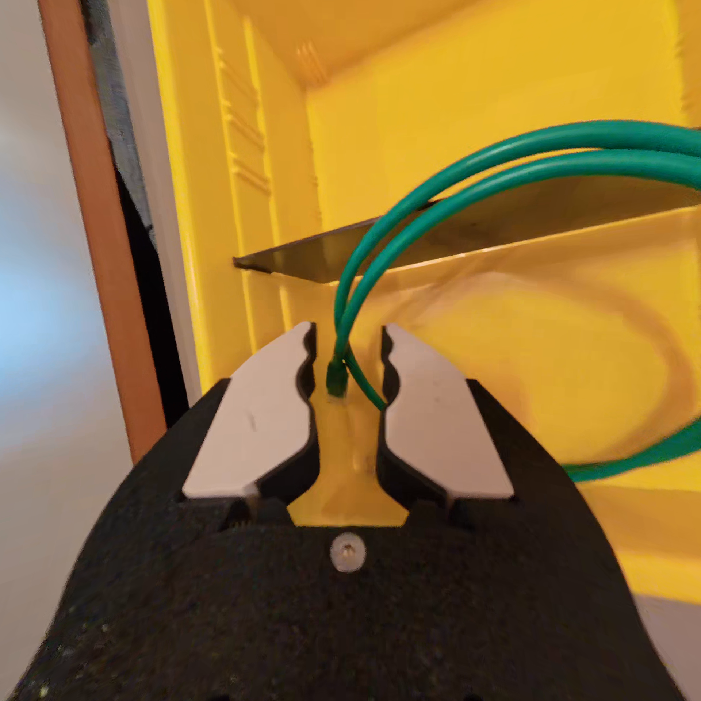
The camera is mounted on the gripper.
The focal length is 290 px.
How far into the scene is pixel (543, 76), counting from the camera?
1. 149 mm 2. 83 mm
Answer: 1.
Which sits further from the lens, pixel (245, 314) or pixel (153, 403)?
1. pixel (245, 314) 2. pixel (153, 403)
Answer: 2.
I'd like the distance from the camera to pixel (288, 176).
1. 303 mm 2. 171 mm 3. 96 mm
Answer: 2.
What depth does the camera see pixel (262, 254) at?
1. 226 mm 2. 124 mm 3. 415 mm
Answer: 2.
